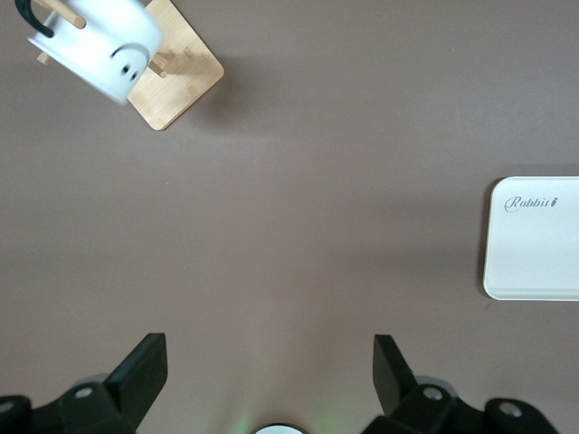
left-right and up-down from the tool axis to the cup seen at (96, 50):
left: 17 cm, up: 20 cm
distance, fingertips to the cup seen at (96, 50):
31 cm
